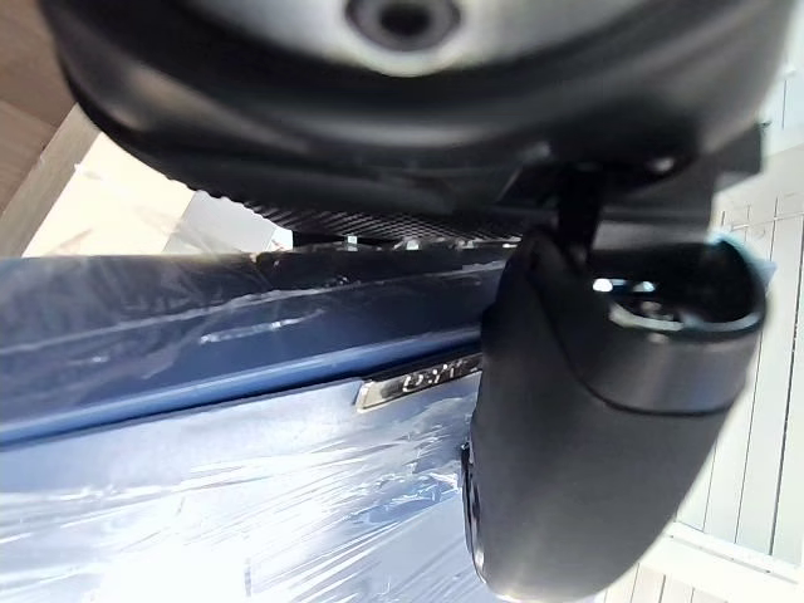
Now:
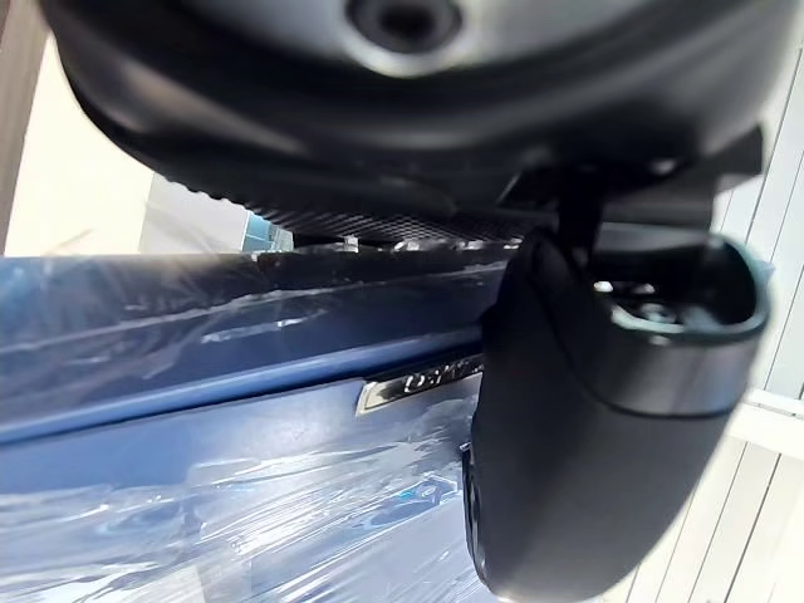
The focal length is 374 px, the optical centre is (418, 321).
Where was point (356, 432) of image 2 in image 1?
moved
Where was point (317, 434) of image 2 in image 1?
moved
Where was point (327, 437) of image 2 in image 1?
moved
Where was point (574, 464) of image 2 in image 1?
on the gripper
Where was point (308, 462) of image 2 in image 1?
moved
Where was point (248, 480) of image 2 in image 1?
moved
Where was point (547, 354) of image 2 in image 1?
on the gripper
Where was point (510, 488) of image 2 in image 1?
on the gripper
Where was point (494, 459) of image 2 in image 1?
on the gripper
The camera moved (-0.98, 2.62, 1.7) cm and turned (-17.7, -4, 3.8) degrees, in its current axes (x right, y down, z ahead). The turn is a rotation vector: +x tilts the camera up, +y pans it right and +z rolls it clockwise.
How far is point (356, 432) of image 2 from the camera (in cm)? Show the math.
In image 1: it moved, so can't triangulate
Depth: about 8.2 cm
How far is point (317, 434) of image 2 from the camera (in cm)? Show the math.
In image 1: it moved, so can't triangulate
Depth: about 7.6 cm
